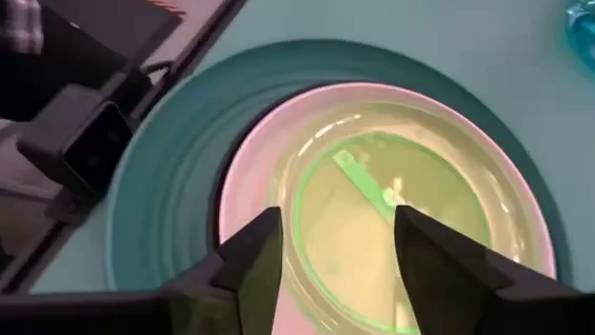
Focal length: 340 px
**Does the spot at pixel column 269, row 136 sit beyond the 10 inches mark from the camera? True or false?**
False.

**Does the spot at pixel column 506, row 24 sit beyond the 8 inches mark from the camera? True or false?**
True.

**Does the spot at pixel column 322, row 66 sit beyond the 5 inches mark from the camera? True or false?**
True.

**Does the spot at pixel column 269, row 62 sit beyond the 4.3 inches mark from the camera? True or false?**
True.

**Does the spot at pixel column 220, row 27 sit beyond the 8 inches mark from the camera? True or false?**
True.

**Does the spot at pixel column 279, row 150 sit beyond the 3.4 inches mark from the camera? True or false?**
True.

